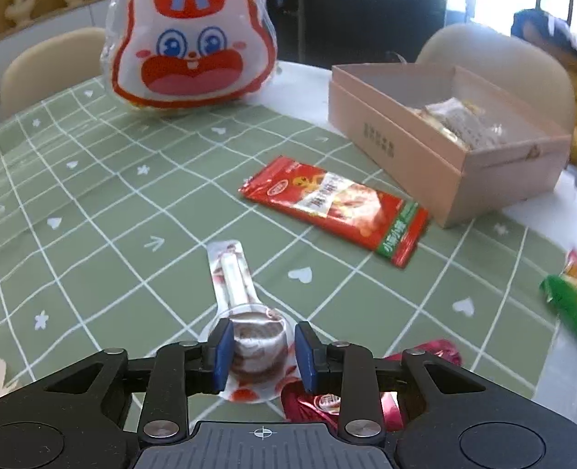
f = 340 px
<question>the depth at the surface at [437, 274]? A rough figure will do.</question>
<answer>8 in or so.</answer>
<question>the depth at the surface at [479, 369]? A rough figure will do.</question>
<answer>6 in or so.</answer>
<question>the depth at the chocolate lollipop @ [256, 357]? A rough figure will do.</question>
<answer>5 in or so.</answer>
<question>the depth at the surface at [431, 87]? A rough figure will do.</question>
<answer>15 in or so.</answer>
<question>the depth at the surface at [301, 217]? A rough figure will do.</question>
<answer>10 in or so.</answer>
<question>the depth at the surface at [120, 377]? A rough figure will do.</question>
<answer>3 in or so.</answer>
